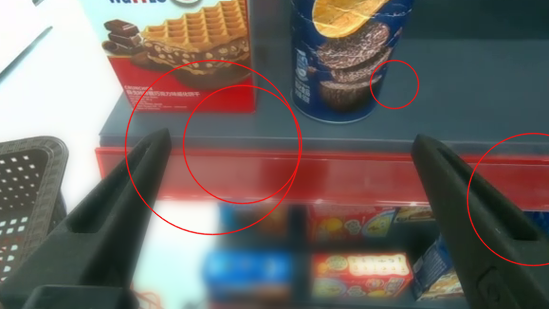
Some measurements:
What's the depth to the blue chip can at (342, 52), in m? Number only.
0.188
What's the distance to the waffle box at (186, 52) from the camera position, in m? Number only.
0.198
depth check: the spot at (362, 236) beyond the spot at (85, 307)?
Yes
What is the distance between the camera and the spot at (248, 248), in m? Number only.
0.568
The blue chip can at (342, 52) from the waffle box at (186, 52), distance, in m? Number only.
0.098
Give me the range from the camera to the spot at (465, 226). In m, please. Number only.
0.094
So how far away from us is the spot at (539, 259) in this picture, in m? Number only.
0.074
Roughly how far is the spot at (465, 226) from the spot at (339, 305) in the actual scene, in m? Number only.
0.483
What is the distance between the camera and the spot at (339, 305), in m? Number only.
0.514
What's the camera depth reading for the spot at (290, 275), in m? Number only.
0.468
